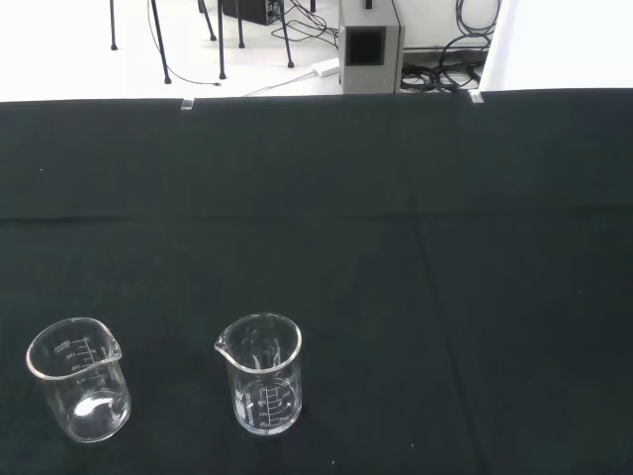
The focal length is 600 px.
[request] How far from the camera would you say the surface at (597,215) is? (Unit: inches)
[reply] That's 31.9 in.
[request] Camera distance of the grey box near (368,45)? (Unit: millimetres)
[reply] About 2192 mm from the camera.
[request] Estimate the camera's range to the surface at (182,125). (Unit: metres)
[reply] 0.978 m from the camera.
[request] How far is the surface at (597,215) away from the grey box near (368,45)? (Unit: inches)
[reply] They're about 60.9 in apart.
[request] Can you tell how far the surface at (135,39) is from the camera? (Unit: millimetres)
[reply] Somewhere near 2929 mm.
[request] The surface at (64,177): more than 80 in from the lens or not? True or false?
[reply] False.
